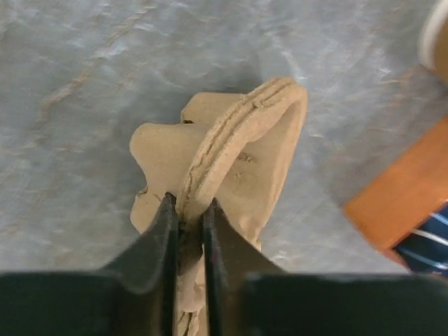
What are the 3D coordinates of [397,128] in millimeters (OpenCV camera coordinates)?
(127, -29, 273)

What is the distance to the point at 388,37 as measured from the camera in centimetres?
21.7

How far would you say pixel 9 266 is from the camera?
22.5cm

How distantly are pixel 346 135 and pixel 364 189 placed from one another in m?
0.068

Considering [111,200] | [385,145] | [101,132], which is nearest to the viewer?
[101,132]

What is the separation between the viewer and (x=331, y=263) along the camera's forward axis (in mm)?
371

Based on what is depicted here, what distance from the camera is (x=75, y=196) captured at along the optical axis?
0.683 ft

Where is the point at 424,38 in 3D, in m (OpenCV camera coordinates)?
(0.121, -0.078, 0.224)

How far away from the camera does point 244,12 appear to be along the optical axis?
0.577 ft

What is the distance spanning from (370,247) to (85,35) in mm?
336

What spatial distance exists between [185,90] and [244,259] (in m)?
0.124

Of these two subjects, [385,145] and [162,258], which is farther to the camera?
[385,145]

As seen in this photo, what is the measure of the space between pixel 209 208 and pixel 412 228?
0.203 meters

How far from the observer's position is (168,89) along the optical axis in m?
0.187

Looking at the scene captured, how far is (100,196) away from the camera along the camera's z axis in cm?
21.5

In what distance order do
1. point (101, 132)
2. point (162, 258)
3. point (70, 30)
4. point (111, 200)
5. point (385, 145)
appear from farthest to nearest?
1. point (385, 145)
2. point (111, 200)
3. point (101, 132)
4. point (70, 30)
5. point (162, 258)

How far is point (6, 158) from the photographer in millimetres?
177

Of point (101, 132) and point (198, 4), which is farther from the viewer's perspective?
point (101, 132)

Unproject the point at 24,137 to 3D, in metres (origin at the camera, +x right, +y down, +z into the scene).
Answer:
(-0.100, -0.015, 0.174)

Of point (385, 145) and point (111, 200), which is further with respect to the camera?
point (385, 145)

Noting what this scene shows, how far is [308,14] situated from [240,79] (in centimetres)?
4.8

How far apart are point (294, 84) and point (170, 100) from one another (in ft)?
0.223

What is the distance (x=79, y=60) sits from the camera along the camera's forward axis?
161 millimetres
